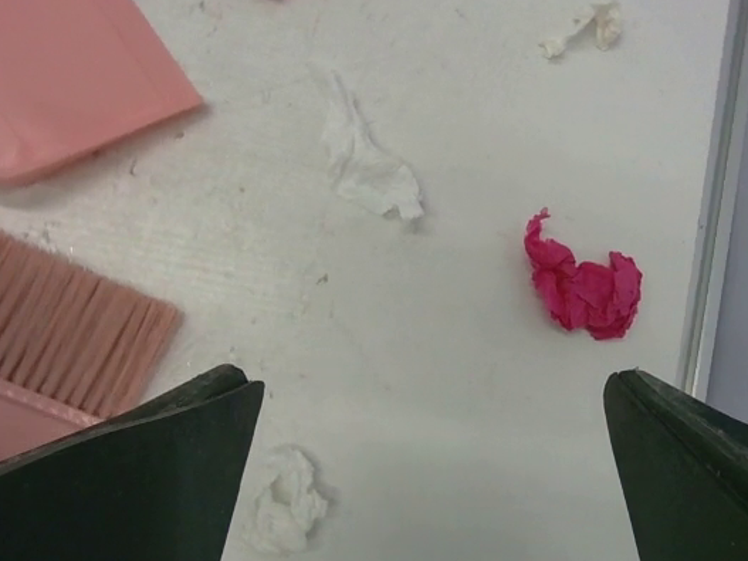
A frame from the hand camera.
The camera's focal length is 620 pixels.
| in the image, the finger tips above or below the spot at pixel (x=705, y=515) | above |
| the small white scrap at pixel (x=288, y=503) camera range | 12.3 inches |
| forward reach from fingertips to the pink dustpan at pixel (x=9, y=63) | 8.1 inches |
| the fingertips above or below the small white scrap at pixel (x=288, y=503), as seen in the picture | above |
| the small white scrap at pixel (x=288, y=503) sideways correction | 2.9 inches to the left |
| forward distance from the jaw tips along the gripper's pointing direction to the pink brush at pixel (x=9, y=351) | 3.5 inches |
